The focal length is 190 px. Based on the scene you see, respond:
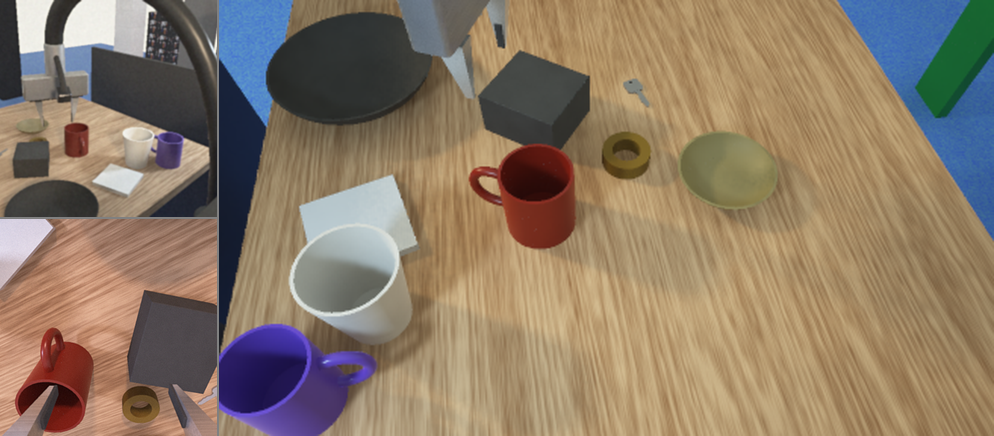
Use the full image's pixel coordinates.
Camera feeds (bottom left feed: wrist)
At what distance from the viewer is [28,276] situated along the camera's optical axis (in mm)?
227

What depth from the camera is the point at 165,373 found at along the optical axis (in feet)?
0.68

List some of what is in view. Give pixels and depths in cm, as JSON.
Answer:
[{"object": "mug", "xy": [63, 373], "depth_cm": 19.8}, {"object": "box", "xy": [178, 341], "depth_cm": 19.0}, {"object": "key", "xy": [216, 392], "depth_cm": 27.8}]

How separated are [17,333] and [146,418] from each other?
0.22 metres

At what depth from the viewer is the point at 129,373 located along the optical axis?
22.2 centimetres

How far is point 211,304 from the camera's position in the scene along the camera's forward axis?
0.729 feet

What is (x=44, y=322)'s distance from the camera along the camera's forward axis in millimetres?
249

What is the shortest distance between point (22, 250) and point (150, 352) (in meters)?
0.17

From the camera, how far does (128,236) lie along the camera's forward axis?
0.675 feet

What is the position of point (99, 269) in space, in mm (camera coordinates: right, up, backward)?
(-11, 67, -220)

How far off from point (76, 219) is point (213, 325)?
0.585 ft

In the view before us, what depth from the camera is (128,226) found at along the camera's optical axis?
0.663 ft

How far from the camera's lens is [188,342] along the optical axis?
0.19 m

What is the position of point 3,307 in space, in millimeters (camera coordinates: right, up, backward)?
(-132, 25, -243)
